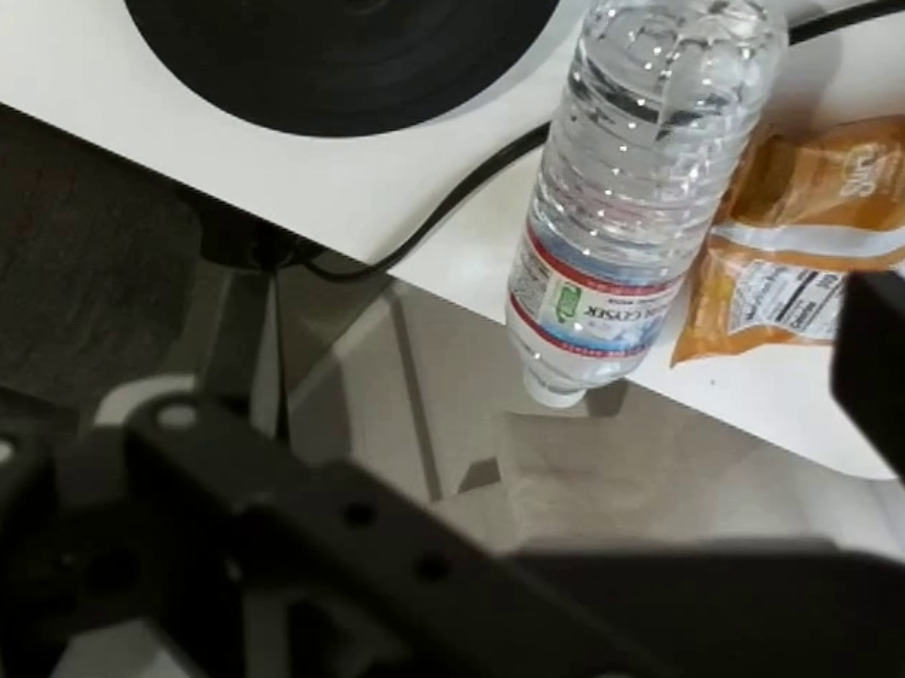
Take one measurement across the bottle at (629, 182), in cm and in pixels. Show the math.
True span ≈ 6.1 cm
Edge pixels: (544, 149), (713, 216)
Span in pixels = sqrt((713 - 544)^2 + (216 - 149)^2) = 182 px
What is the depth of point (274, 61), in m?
0.347
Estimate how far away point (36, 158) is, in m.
0.887
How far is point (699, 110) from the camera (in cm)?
32.2
